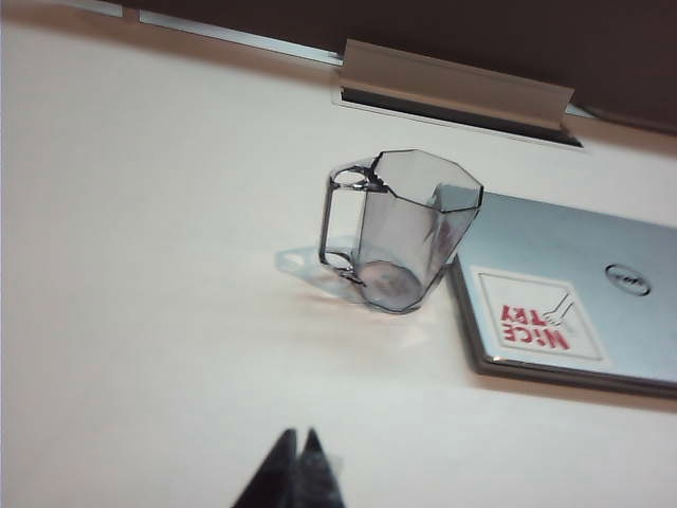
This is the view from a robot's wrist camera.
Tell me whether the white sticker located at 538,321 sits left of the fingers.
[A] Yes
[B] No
[B] No
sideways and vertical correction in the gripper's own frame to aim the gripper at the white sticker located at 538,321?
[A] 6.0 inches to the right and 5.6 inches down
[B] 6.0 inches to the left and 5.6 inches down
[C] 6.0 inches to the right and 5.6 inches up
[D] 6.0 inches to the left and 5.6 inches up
[A] 6.0 inches to the right and 5.6 inches down
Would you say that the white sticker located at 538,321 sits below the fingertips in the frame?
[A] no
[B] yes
[A] no
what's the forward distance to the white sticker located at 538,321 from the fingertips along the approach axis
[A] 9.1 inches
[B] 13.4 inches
[A] 9.1 inches
